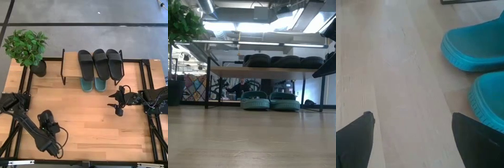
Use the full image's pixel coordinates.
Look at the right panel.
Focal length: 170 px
In the wrist camera image, the vertical offset of the green slides near (494, 36) from the gripper's pointing line is 0.05 m up.
Measured left/right from the fingertips, the green slides near (494, 36) sit 0.14 m to the right.
The fingertips would draw even with the green slides near (494, 36) after a forward move of 0.19 m.
